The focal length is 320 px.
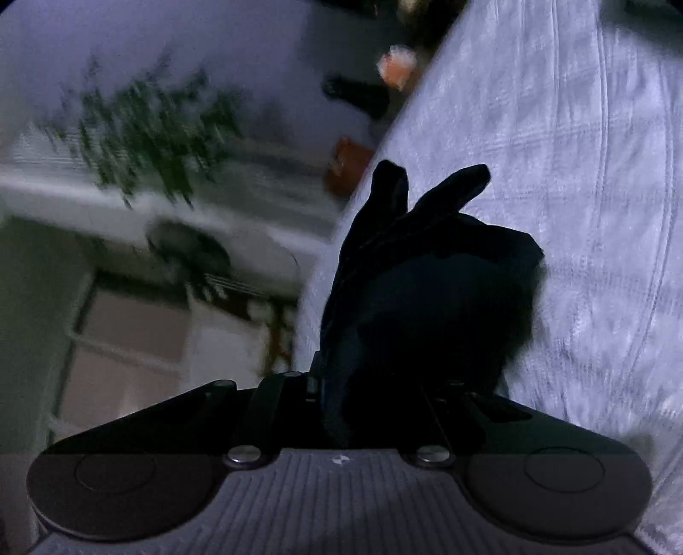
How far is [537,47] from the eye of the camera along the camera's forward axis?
16.8 centimetres

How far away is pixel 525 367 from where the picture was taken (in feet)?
0.521

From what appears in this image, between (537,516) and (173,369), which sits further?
(173,369)

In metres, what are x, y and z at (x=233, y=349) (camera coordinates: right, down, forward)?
(-0.943, 0.519, 2.627)

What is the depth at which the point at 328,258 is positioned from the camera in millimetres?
733

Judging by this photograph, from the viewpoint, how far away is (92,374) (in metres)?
2.010

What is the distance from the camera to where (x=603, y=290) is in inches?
4.66

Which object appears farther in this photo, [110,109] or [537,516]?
[110,109]

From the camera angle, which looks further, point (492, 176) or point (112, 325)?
point (112, 325)

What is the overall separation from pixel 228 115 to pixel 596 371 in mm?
1110

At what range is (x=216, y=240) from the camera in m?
1.365

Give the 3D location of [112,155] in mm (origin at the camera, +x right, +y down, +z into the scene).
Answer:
(-954, -557, 992)

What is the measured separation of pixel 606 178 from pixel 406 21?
807 millimetres

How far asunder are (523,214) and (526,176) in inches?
1.14

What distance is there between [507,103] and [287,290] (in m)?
1.425

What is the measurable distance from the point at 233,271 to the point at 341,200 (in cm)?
61.7

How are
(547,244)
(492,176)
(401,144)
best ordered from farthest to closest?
(401,144)
(492,176)
(547,244)

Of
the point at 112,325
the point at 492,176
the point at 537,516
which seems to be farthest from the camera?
the point at 112,325

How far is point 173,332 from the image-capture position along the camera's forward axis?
2.524 meters

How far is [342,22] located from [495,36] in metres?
1.001

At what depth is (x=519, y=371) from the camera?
6.32 inches

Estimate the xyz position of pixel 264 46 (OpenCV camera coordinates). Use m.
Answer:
(-0.314, -0.970, 0.983)

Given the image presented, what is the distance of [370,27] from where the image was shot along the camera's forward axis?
0.893 metres
